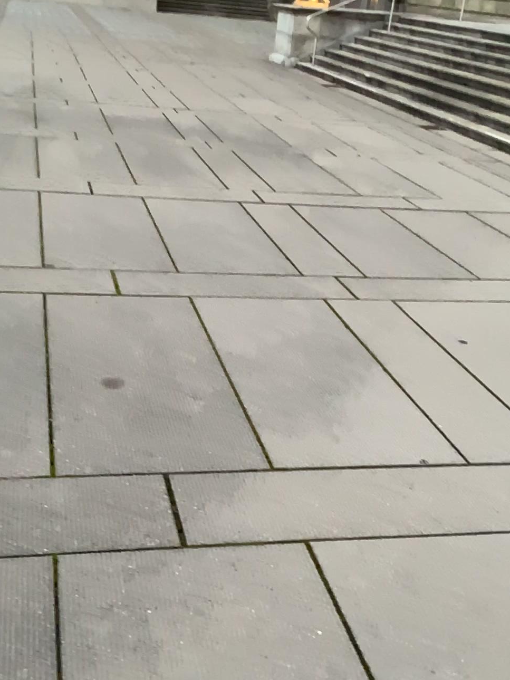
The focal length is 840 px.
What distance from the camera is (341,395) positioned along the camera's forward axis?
3452 mm

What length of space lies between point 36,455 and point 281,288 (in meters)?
2.10

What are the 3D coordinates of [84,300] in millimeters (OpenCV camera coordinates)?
(-837, -193, 4082)

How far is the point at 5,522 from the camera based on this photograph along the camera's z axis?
2408 millimetres

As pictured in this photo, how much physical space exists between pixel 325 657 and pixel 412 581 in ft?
1.42

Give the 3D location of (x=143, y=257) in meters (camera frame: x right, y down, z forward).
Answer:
(-0.63, -0.47, 4.74)

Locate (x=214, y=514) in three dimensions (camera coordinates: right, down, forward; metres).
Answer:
(-0.13, 0.54, 2.58)

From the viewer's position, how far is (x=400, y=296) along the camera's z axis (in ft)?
15.3

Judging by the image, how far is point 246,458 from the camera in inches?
115

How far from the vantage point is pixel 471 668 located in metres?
2.09

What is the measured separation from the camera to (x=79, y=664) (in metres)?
1.94

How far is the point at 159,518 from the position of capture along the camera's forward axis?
253cm

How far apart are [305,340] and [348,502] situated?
133 cm

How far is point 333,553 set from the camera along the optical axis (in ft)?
8.10

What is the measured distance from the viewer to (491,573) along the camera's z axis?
2.46 metres
